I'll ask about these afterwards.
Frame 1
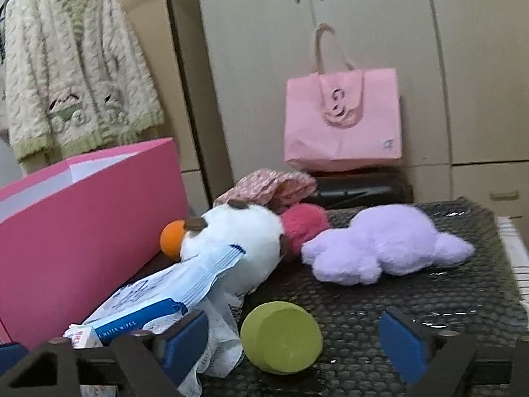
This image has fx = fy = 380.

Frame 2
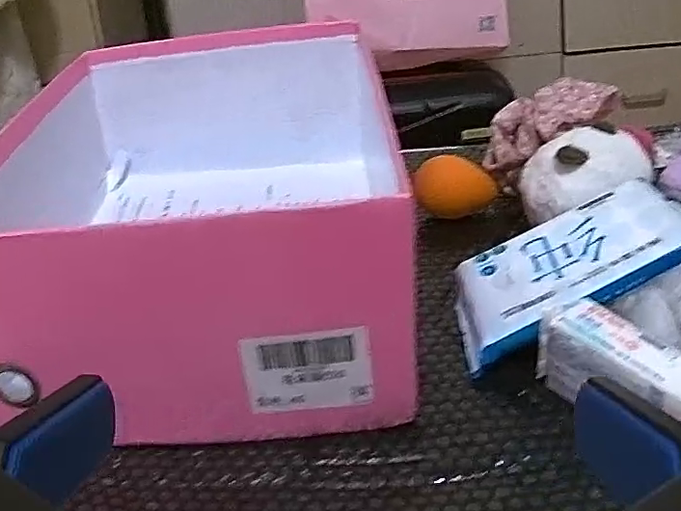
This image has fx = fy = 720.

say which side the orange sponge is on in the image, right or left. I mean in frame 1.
Left.
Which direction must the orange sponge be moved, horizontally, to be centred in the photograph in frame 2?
Left.
